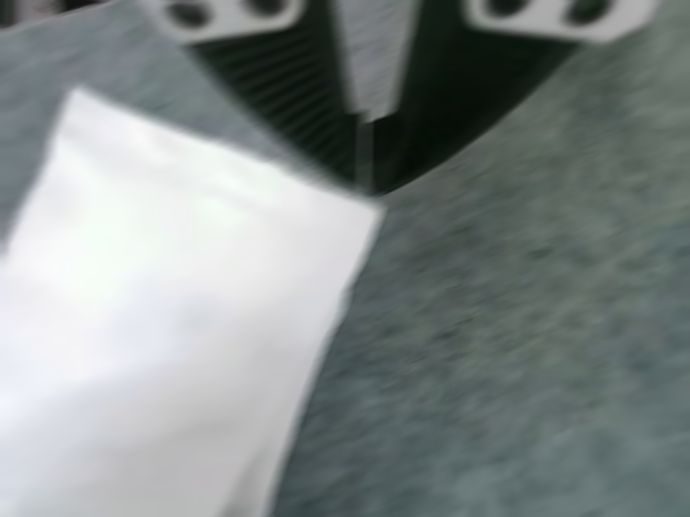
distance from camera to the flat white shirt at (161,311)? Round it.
Looks like 8 inches.

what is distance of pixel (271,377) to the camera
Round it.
Its depth is about 8 inches.

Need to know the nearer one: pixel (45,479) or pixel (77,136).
Pixel (45,479) is nearer the lens.

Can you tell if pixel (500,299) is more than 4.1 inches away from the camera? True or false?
True.

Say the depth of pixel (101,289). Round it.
It's roughly 9 inches from the lens.

